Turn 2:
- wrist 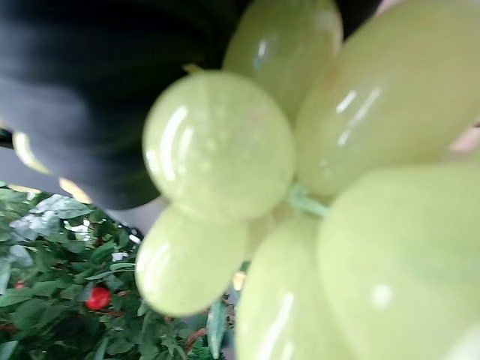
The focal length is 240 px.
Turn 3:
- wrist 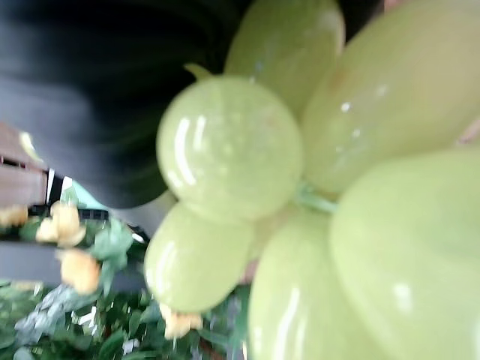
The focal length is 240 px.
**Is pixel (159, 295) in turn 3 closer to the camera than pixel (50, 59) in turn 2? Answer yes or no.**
no

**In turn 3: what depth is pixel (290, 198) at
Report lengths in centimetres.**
approx. 6.1 cm

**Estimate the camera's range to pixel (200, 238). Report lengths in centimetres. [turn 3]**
approx. 6.6 cm

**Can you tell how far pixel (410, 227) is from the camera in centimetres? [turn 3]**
approx. 4.3 cm

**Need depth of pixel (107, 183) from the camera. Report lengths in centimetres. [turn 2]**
approx. 7.4 cm

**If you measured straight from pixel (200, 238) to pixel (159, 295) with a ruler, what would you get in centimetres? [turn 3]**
approx. 2.1 cm

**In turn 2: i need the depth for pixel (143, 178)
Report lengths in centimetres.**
approx. 7.5 cm

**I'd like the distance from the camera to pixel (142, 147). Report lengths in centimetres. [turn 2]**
approx. 6.5 cm

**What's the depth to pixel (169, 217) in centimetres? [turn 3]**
approx. 6.9 cm

